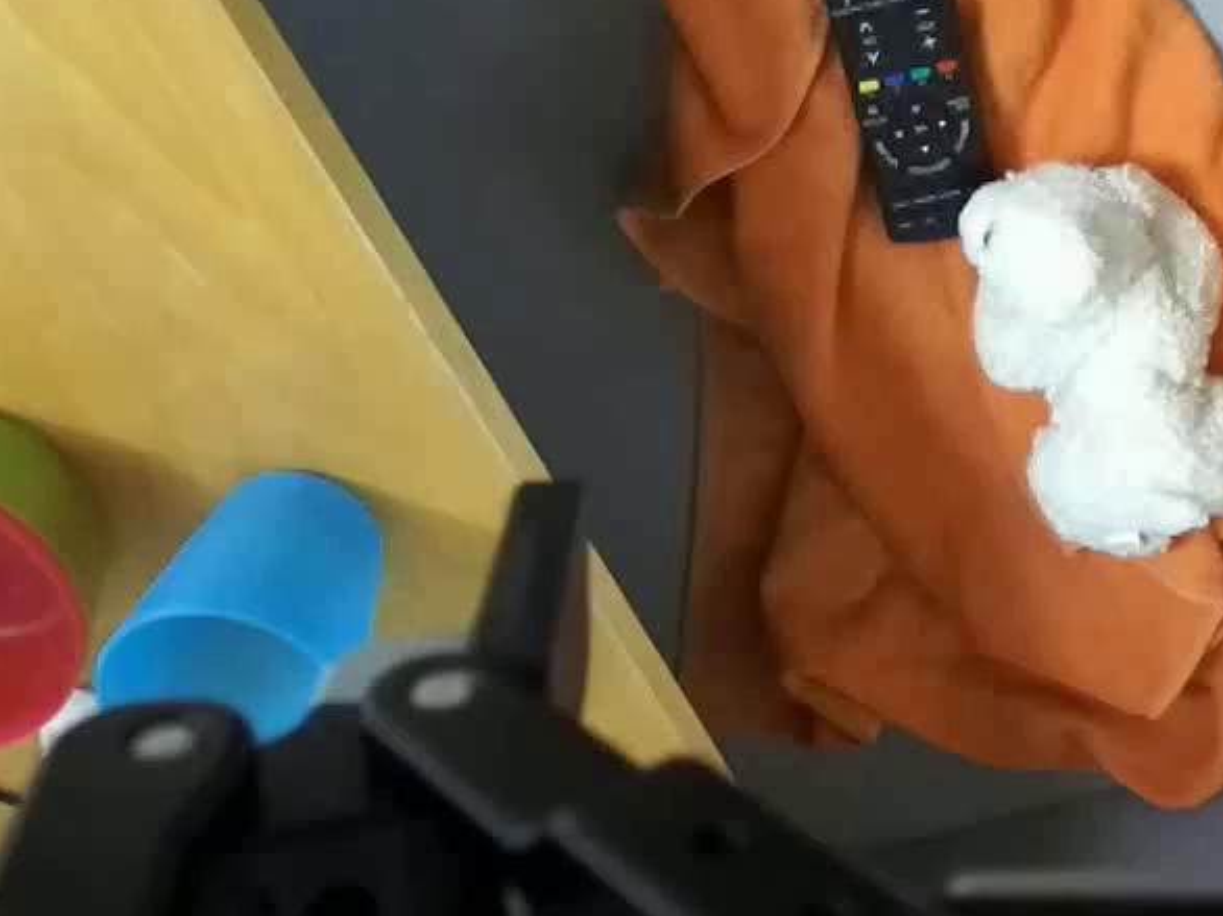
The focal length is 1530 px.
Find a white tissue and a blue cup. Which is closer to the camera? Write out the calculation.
White tissue: at (1161, 455), depth ≈ 61.1 cm
Blue cup: at (234, 637), depth ≈ 45.1 cm
Compare the depths: 45.1 < 61.1
Closer: blue cup
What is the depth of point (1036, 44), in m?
0.626
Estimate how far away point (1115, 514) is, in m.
0.635
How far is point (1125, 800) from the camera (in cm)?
86.9
